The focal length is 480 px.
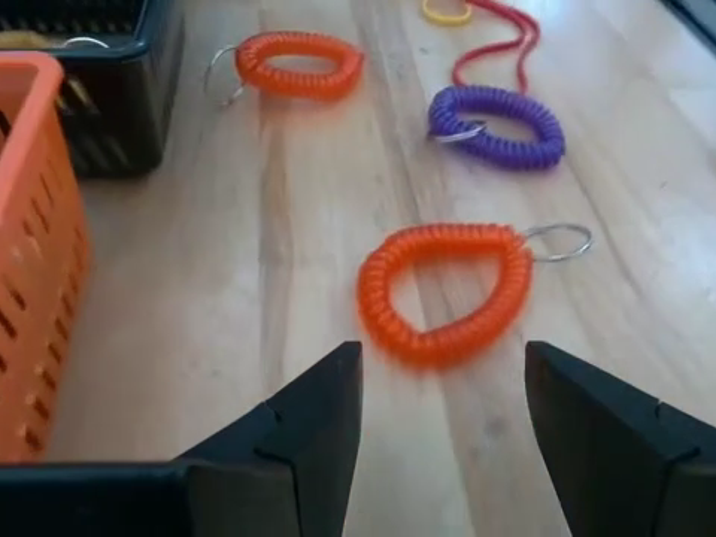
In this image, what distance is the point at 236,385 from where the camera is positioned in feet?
0.427

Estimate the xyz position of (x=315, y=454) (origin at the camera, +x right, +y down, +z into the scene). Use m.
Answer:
(-0.006, 0.026, 0.068)

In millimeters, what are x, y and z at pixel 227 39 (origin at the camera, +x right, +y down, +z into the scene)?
(-61, -109, 235)

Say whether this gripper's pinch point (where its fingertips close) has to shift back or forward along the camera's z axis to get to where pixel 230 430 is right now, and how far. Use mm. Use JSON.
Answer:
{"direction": "back", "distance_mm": 40}

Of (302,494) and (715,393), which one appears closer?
(302,494)

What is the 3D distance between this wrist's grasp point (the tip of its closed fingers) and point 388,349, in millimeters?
29

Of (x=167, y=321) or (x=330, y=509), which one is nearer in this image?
(x=330, y=509)

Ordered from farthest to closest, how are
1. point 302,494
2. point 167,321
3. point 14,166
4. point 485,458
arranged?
point 167,321
point 485,458
point 14,166
point 302,494

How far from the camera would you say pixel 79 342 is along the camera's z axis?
5.44 inches

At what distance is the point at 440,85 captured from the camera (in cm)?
21.5

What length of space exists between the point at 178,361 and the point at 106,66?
84mm

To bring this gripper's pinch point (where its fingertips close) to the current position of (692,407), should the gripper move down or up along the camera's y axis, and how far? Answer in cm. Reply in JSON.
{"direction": "down", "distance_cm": 1.8}

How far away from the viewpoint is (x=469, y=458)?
0.118 m

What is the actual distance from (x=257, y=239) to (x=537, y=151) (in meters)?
0.107

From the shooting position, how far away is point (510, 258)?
147 millimetres

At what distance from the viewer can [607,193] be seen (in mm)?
174

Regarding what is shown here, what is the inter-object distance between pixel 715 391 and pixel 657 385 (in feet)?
0.055

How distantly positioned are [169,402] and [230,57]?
16.4 cm

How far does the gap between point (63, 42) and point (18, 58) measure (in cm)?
12.5

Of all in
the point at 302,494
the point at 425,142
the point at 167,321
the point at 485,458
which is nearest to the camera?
the point at 302,494

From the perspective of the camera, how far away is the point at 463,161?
7.24 inches

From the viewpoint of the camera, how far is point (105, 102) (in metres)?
0.150

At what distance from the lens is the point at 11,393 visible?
0.326 feet

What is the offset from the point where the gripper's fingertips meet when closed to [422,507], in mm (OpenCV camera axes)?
(-4, 36, 3)

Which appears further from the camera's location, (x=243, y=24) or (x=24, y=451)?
(x=243, y=24)

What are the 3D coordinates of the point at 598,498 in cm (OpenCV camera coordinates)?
(3.7, 3.6, 7.1)

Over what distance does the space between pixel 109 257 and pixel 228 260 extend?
0.037 m
